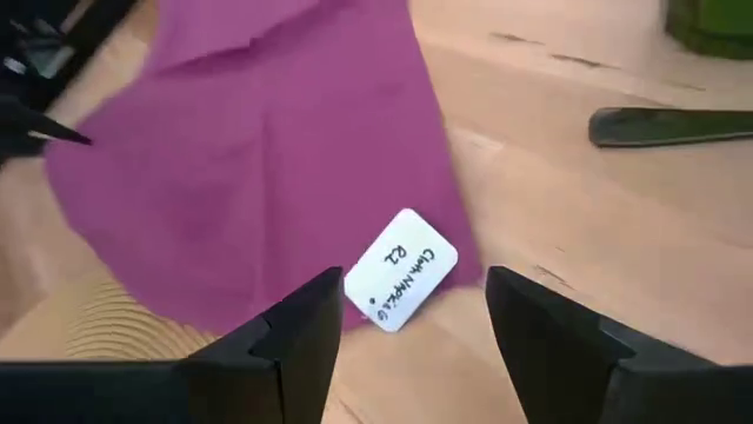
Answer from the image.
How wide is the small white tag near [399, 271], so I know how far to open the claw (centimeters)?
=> 3.4 cm
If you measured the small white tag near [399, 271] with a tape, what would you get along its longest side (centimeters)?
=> 4.8 cm
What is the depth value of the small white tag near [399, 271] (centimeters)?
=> 16.4 cm
